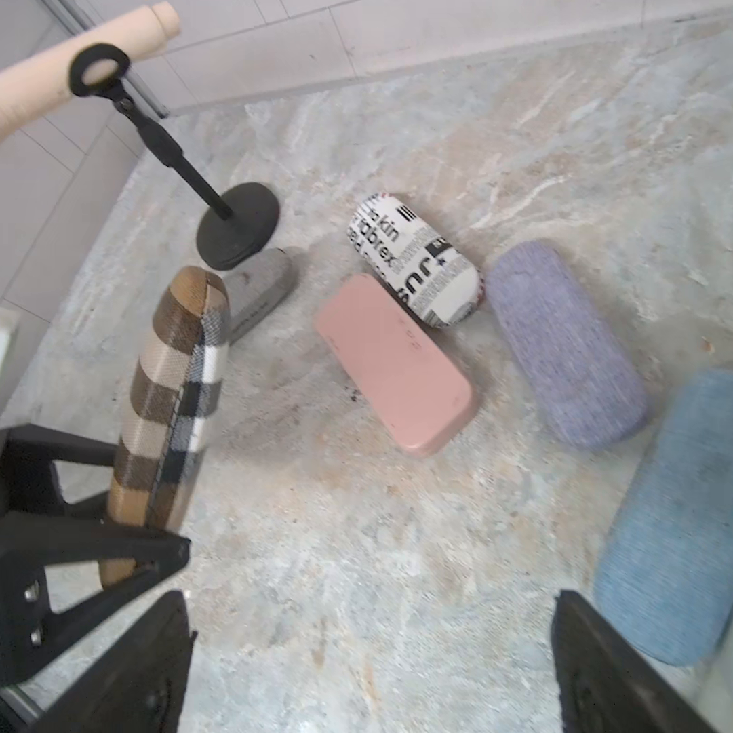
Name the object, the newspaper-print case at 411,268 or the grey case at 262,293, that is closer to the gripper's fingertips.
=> The newspaper-print case.
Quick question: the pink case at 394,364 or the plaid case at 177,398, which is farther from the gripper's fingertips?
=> The pink case.
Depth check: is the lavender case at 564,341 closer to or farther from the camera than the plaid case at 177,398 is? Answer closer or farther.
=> Farther.
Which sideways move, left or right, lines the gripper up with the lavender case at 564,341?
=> Right.
